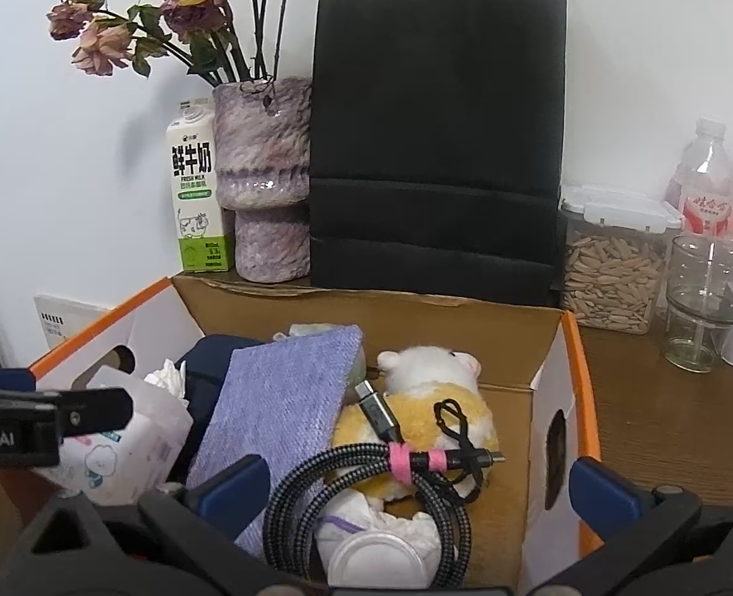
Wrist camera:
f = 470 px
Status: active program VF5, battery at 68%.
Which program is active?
VF5

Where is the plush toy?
The plush toy is in the cardboard box.

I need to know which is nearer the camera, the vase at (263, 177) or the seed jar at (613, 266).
the seed jar

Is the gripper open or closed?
It is open.

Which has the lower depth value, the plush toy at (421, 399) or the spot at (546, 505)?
the spot at (546, 505)

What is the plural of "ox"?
Oxen

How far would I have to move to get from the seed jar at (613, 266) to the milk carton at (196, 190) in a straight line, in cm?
49.9 cm

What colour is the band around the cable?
The band around the cable is pink.

